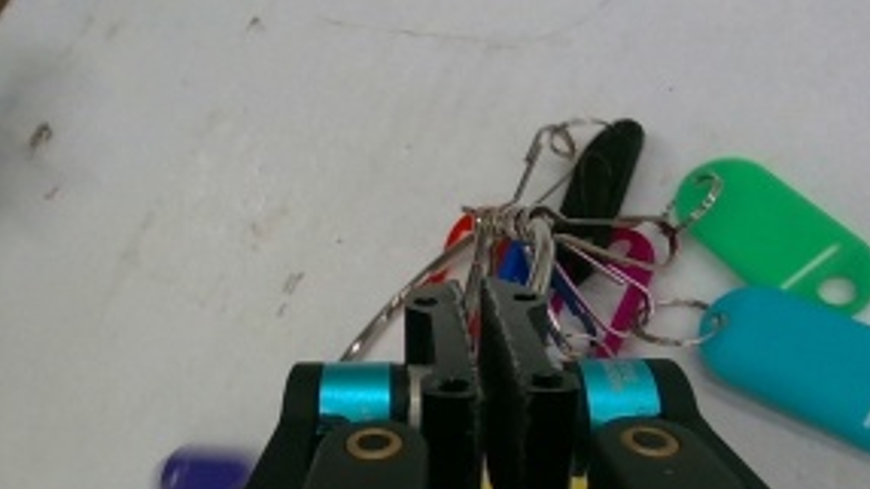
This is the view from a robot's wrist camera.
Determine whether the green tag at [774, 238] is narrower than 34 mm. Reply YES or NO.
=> YES
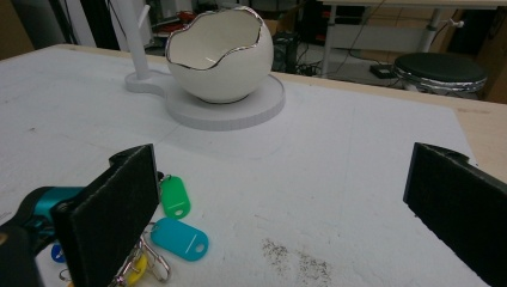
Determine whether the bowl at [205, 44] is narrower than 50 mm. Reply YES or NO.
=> NO
